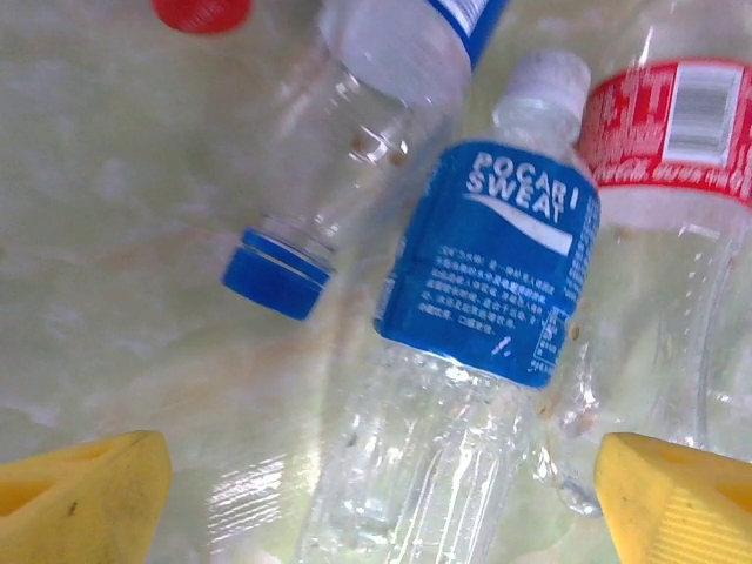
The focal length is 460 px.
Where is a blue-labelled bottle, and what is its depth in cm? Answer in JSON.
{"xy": [494, 260], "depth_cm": 13.6}
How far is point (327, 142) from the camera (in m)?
0.180
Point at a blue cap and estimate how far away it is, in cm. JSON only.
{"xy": [277, 270], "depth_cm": 13.2}
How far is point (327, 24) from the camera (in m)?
0.134
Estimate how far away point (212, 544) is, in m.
0.172
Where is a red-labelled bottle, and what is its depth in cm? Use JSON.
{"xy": [671, 129], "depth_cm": 15.2}
